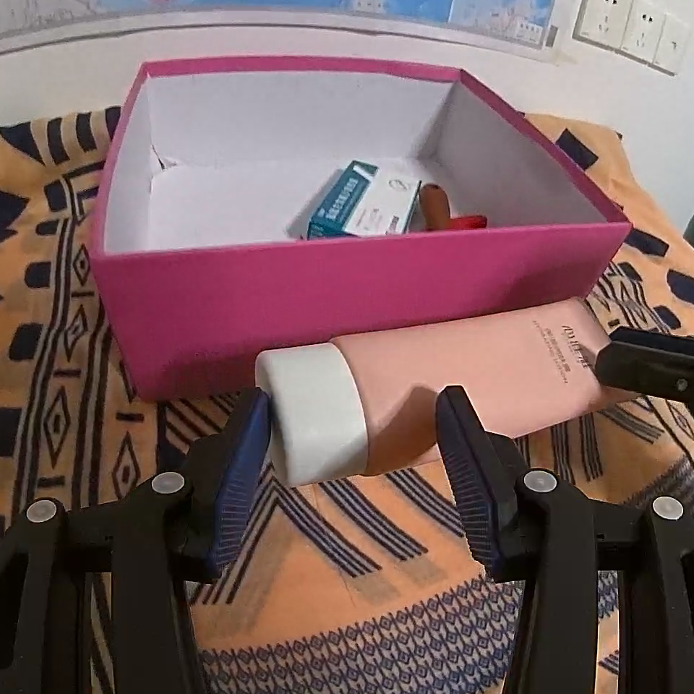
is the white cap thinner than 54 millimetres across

Yes

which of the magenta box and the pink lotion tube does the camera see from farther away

magenta box

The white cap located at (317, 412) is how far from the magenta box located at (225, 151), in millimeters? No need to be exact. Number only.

325

